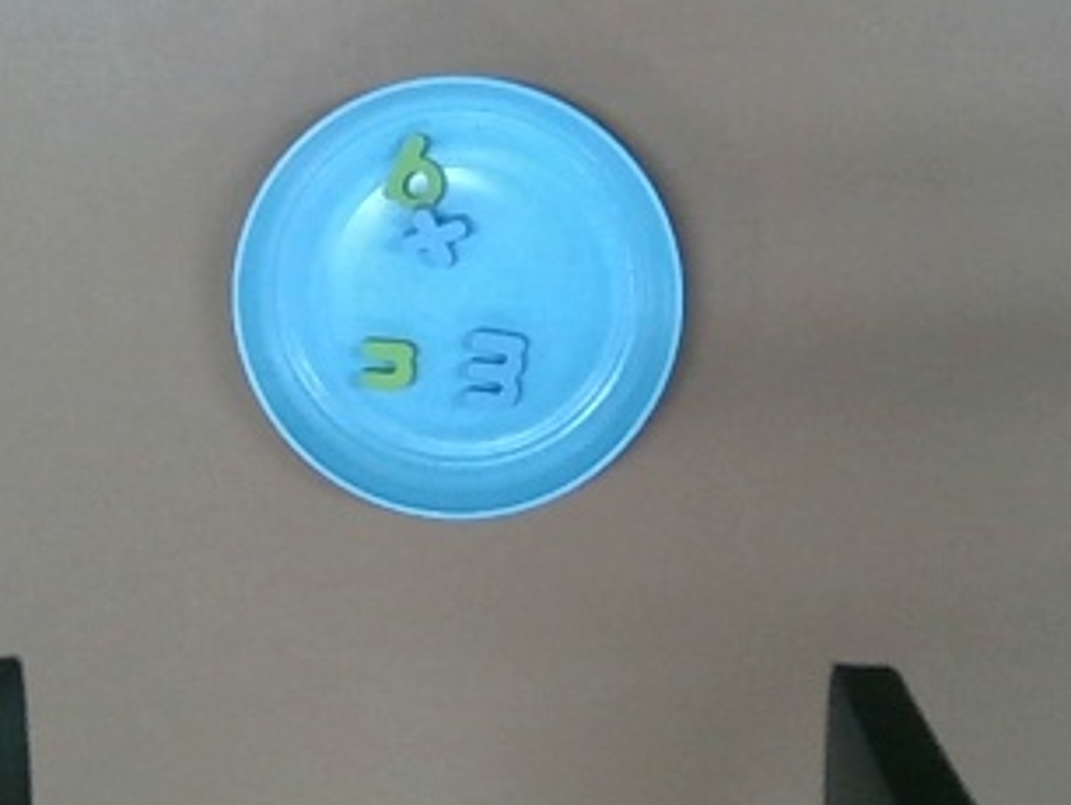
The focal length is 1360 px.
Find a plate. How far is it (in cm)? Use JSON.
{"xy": [610, 253], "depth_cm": 61.6}
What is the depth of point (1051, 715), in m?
0.65
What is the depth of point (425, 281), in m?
0.62
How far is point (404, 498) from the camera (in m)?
0.62
